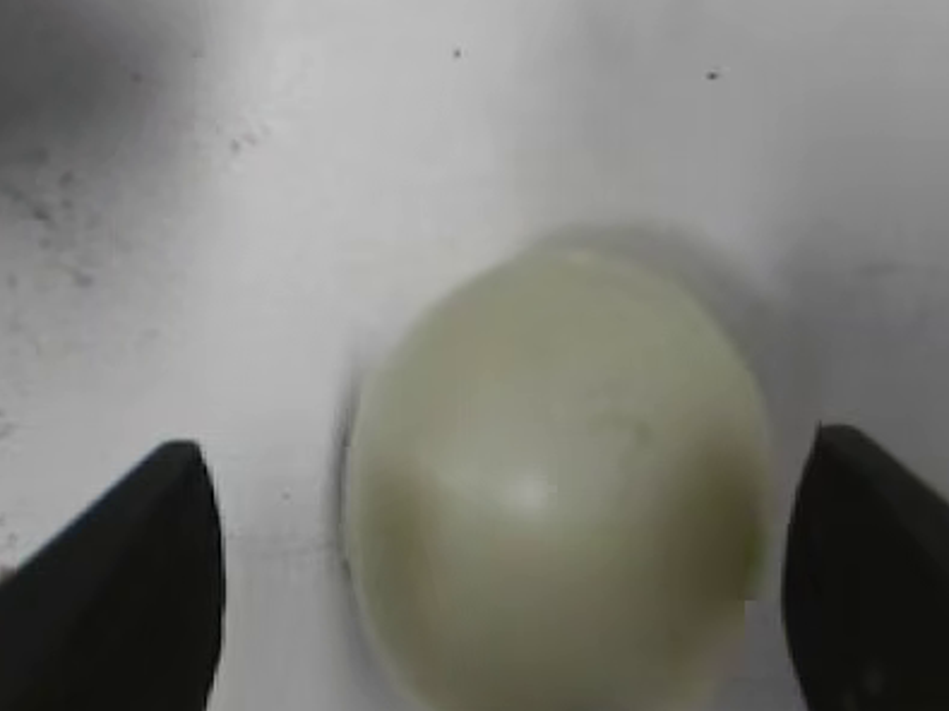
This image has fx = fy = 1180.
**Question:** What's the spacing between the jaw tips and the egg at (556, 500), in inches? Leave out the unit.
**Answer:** 0.3

